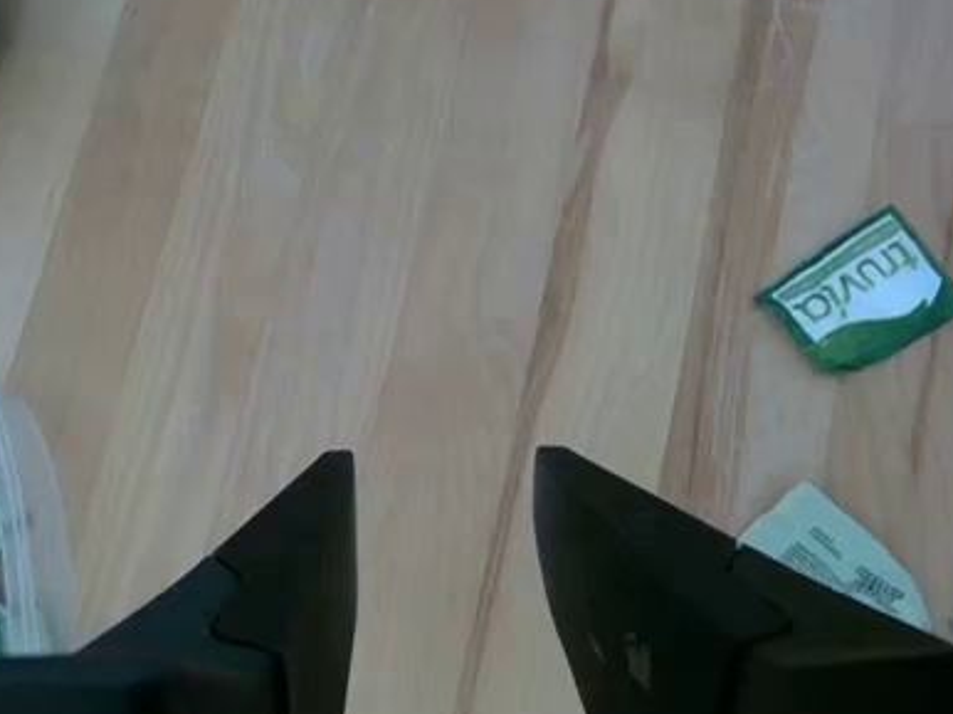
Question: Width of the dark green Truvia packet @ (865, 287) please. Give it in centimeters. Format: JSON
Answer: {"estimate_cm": 5.2}

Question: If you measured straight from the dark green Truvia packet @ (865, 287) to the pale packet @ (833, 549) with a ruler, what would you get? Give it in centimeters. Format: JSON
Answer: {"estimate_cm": 8.1}

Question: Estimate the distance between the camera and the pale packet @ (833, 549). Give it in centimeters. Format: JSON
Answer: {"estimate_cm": 23.4}

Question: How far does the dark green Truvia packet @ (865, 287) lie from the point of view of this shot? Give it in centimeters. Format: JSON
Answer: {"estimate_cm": 24.8}

